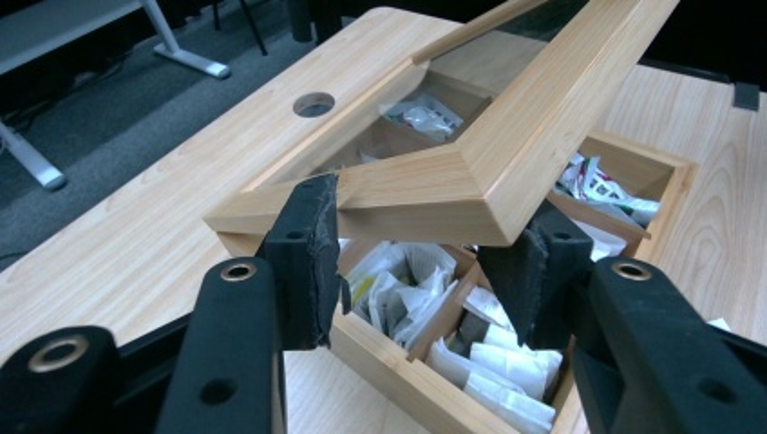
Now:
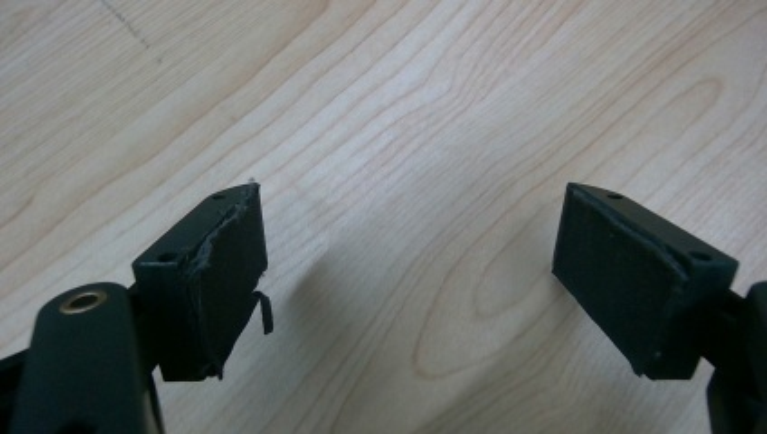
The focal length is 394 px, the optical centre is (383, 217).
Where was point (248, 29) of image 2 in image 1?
out of view
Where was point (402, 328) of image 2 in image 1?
out of view
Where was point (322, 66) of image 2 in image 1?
out of view
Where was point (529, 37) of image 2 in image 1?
out of view
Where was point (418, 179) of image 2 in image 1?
out of view
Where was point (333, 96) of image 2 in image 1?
out of view
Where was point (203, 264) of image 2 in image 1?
on the gripper
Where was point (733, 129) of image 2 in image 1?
out of view
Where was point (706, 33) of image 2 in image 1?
out of view
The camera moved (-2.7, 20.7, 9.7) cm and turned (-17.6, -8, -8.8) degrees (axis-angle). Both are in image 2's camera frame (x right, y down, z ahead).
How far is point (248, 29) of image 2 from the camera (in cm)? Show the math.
Same point in image 1: out of view, so can't triangulate
Depth ≈ 15.2 cm
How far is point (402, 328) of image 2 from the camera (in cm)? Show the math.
Same point in image 1: out of view, so can't triangulate
Depth ≈ 10.4 cm
